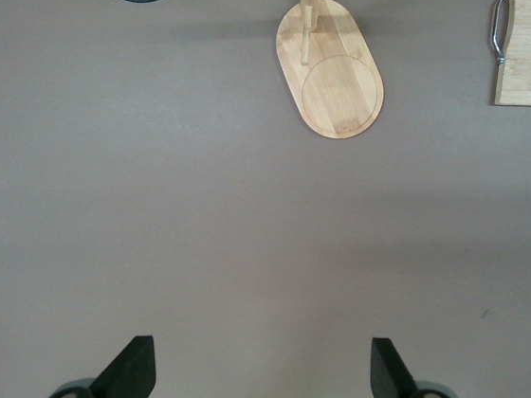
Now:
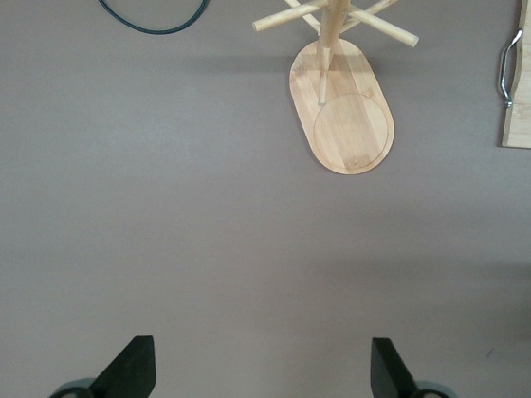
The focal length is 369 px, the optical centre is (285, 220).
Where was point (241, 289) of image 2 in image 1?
[236, 257]
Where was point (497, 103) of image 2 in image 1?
[489, 60]
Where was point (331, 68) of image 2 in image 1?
[317, 30]
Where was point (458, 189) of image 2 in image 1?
[450, 149]
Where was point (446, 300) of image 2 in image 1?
[440, 263]
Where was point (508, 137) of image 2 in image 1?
[501, 95]
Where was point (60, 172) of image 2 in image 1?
[54, 147]
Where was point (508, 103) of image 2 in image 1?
[500, 59]
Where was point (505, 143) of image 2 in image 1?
[498, 101]
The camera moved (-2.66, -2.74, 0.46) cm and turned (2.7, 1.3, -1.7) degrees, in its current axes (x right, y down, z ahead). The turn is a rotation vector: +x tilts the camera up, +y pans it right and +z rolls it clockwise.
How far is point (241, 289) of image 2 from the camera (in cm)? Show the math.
Same point in image 1: (236, 257)
Lens distortion: small
With the camera's turn undone = (236, 257) rotated by (-2.7, -1.3, 1.7) degrees = (226, 273)
Parallax in y = 273 - 289 = -16 px
Pixels from centre = 273 - 220 = 53 px
Depth = (focal length * move down - pixels from centre * move ahead) / parallax = (369 * (-2.74) - 53 * 0.46) / (-16) = (-1011.06 - 24.38) / (-16) = -1035.44 / (-16) = 64.7 cm
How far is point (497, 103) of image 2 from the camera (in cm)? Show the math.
Same point in image 1: (489, 60)
Lens distortion: small
With the camera's turn undone = (489, 60) rotated by (-2.7, -1.3, 1.7) degrees = (479, 88)
Parallax in x = 479 - 497 = -18 px
Pixels from centre = 479 - 285 = 194 px
Depth = (focal length * move right - pixels from centre * move ahead) / parallax = (369 * (-2.66) - 194 * 0.46) / (-18) = (-981.54 - 89.24) / (-18) = -1070.78 / (-18) = 59.5 cm
